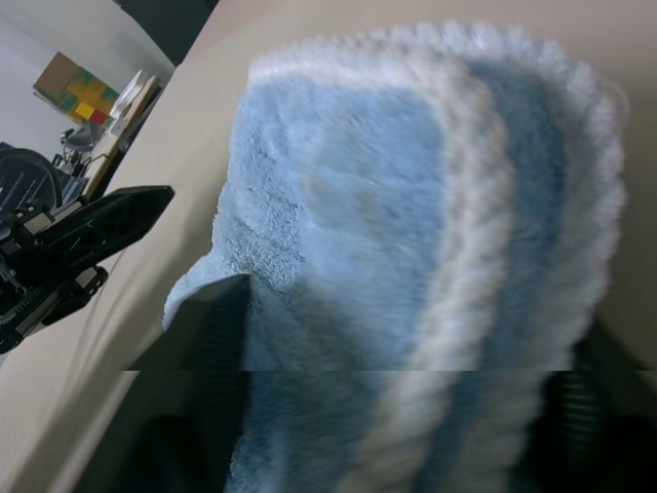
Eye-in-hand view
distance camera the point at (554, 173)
Around 6 cm

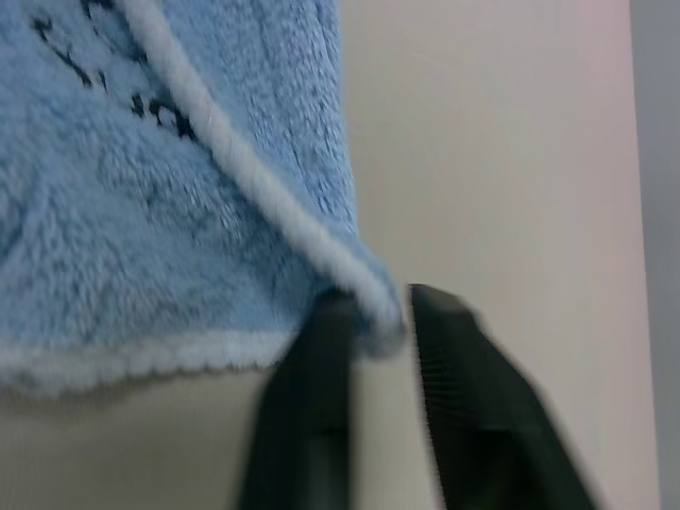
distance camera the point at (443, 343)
Around 7 cm

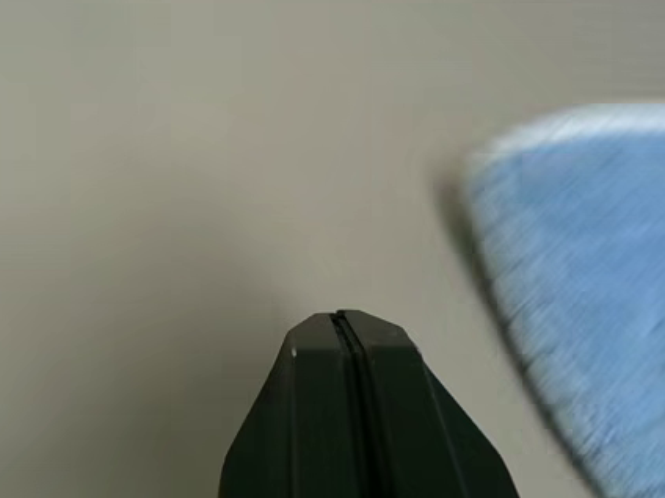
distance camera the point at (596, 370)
Around 14 cm

